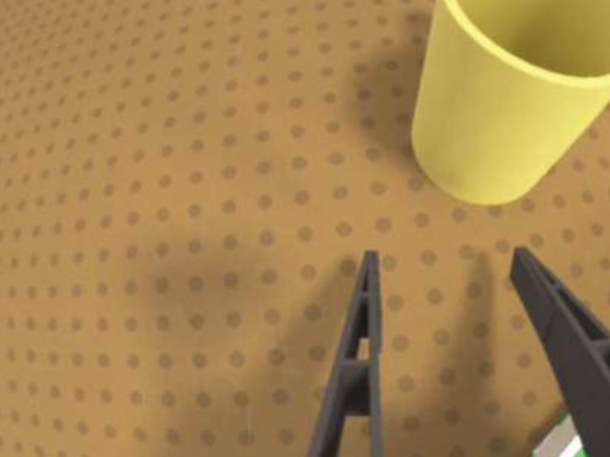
range to the point at (441, 132): 14.6 cm
the mug height off gripper centerline, wrist view: Up by 6.3 cm
offset from gripper axis to the point at (441, 132): Left by 0.2 cm, up by 4.4 cm
left-right and up-down from the gripper axis to the point at (126, 99): Left by 16.2 cm, up by 5.1 cm
the mug sideways correction: Right by 0.8 cm
the point at (126, 99) ahead of fingertips along the gripper's axis: 8.1 cm
